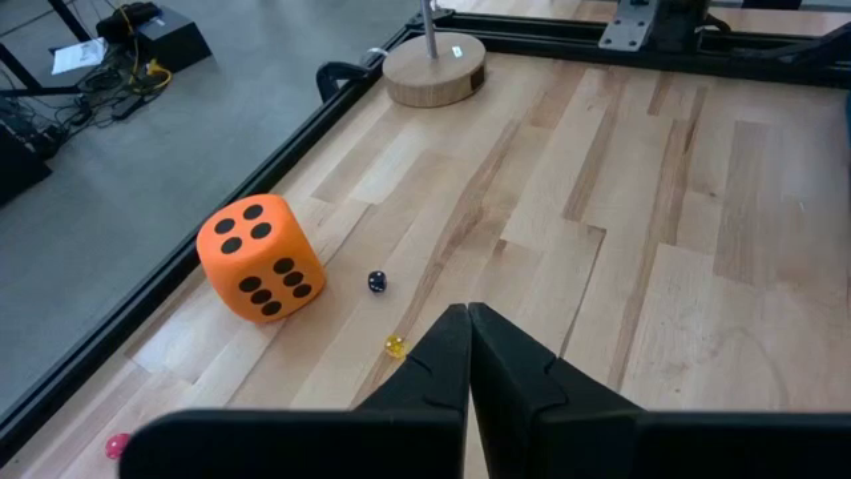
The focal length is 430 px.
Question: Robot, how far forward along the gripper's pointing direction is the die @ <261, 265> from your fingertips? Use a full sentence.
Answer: Measured along the approach axis, the fingertips are short of the die @ <261, 265> by 21.0cm.

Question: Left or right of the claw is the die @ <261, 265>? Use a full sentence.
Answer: Relative to my fingers, the die @ <261, 265> is on my left.

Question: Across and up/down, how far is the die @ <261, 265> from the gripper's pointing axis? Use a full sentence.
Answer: The in-plane displacement from the gripper axis to the die @ <261, 265> amounts to 14.1cm to the left and 7.4cm down.

